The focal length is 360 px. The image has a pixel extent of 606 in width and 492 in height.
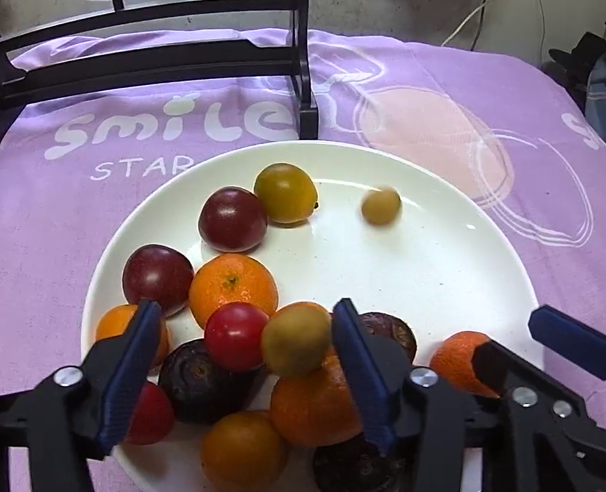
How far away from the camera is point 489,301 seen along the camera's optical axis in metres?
0.21

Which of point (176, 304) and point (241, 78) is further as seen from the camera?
point (241, 78)

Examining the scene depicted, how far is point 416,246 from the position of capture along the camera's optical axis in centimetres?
23.9

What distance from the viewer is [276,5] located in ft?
0.88

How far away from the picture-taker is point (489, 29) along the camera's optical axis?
2.821ft

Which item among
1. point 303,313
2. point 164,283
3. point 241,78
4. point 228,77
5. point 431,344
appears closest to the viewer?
point 303,313

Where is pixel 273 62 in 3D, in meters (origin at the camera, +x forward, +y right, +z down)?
(0.316, -0.024, -0.175)

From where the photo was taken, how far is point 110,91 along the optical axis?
325mm

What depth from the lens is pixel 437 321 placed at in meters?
0.21

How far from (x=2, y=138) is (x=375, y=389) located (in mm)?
425

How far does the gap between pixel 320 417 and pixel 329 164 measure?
7.08 inches

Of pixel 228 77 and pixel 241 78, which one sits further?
pixel 241 78

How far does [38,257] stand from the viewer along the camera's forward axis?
203 mm

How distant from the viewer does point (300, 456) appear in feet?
0.50

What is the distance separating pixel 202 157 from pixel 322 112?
13.1 cm

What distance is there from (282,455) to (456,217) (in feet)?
0.61

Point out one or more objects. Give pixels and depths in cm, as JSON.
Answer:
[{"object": "black wooden stand", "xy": [145, 64], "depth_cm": 29.9}, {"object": "small yellow fruit", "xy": [380, 207], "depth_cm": 23.7}, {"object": "white plate", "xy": [456, 276], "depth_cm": 22.6}, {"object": "yellow-green fruit", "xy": [296, 338], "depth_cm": 11.6}]

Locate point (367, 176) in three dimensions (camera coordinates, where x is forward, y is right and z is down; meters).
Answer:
(0.255, 0.047, -0.049)
